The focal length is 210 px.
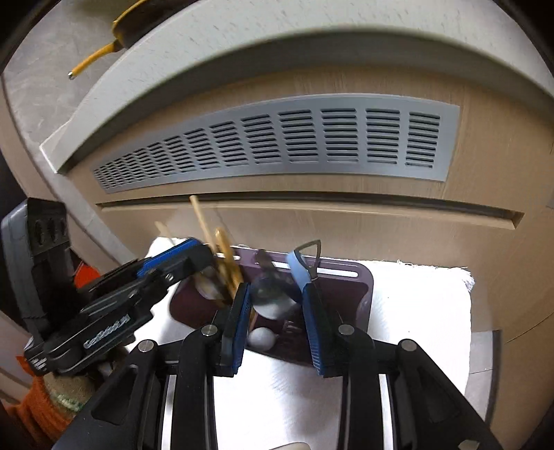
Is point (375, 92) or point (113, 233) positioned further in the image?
point (113, 233)

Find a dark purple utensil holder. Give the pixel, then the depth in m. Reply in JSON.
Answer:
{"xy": [360, 287], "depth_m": 0.163}

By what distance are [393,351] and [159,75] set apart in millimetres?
252

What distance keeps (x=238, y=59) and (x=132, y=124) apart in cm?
17.5

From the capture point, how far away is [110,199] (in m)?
0.383

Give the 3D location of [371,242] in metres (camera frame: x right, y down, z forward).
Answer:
(0.124, 0.010, 0.256)

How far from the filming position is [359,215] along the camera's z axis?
0.759ft

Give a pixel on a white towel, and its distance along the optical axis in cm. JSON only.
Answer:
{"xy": [416, 312], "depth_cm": 21.4}

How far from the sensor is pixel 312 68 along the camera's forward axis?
0.416 ft

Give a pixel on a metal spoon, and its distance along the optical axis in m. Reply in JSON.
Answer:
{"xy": [274, 298], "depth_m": 0.120}

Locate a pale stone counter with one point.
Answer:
(242,38)

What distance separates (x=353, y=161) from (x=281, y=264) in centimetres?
11.8

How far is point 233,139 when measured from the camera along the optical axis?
20.0 cm

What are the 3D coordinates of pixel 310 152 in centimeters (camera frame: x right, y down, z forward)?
(3.3, -7.7, 18.8)

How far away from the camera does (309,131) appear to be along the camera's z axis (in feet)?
0.564

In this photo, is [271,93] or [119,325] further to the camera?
[271,93]

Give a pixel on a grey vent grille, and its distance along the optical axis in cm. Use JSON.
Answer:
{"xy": [294, 142], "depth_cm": 18.5}

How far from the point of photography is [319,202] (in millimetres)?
246

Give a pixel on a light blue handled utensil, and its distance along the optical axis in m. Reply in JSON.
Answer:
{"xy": [298, 273], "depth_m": 0.175}

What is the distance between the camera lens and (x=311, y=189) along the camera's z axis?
22.4cm

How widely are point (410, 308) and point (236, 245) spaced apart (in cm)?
28.5

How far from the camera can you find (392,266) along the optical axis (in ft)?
0.870

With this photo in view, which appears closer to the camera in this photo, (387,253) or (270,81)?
(270,81)
